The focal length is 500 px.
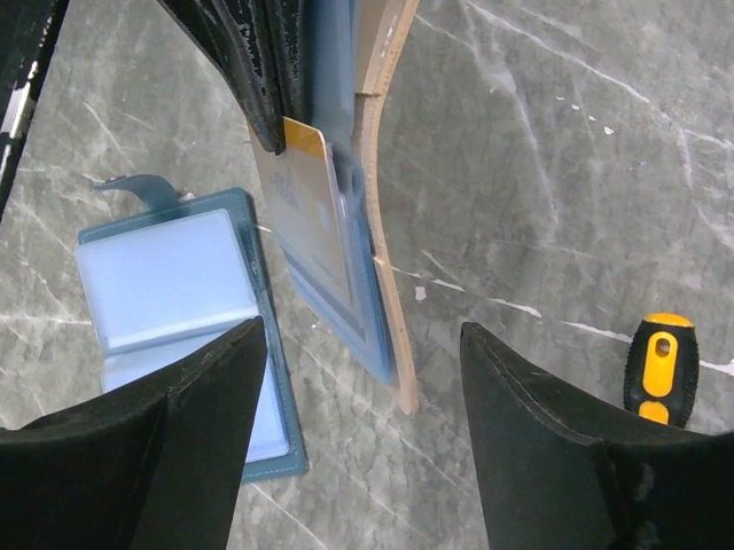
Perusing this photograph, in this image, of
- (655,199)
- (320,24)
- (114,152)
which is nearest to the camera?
(320,24)

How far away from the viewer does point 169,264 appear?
0.880 feet

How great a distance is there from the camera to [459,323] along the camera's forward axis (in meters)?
0.26

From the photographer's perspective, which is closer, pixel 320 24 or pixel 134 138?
pixel 320 24

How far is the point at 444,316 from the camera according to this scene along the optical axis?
0.26 m

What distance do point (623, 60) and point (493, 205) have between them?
100mm

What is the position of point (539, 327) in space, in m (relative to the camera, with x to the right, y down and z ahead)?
(0.089, 0.027, 0.255)

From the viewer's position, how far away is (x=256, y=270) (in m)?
0.27

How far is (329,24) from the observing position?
13.2cm

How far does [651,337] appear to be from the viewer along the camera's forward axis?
0.734 ft

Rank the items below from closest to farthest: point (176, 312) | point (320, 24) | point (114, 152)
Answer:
point (320, 24), point (176, 312), point (114, 152)

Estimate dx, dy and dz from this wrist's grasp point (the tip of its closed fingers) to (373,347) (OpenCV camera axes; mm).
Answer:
(4, 5, 7)

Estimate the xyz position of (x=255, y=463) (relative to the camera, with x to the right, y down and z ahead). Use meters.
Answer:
(-0.060, 0.101, 0.267)

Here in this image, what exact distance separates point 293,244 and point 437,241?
0.312 feet

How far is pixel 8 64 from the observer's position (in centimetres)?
30.5

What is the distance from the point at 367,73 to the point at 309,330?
0.570 feet

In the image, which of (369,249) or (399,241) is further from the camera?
(399,241)

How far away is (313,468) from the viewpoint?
27.1cm

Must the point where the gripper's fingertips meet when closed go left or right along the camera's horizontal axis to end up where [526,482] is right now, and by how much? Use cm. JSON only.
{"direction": "right", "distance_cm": 2.9}

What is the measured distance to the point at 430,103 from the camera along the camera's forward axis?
0.875 ft

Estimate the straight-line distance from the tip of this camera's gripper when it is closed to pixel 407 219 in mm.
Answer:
129

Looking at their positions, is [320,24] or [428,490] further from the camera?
[428,490]

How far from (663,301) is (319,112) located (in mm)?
202

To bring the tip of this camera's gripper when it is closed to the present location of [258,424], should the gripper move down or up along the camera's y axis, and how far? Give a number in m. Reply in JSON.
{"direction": "down", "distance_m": 0.061}

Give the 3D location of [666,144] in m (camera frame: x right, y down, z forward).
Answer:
(0.153, -0.066, 0.248)

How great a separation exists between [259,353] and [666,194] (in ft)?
0.72

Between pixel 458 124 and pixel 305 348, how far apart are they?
14.6 centimetres
